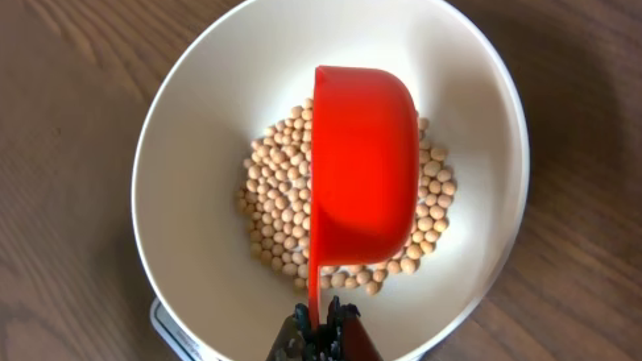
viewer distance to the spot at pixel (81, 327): 0.32 m
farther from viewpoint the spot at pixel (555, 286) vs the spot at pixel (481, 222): the spot at pixel (555, 286)
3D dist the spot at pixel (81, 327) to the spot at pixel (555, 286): 0.33 m
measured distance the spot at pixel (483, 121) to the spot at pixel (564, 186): 0.09 m
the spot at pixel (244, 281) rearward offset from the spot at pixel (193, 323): 0.04 m
